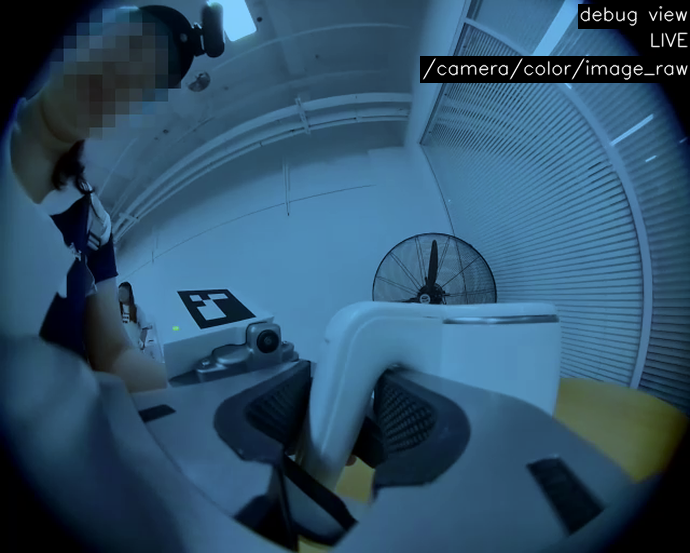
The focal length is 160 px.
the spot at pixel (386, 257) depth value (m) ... 1.07
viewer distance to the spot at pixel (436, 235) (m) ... 0.85
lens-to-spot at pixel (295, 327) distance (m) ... 1.36
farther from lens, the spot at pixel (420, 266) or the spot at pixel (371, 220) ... spot at pixel (371, 220)
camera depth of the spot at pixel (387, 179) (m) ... 1.44
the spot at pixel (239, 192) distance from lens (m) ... 1.55
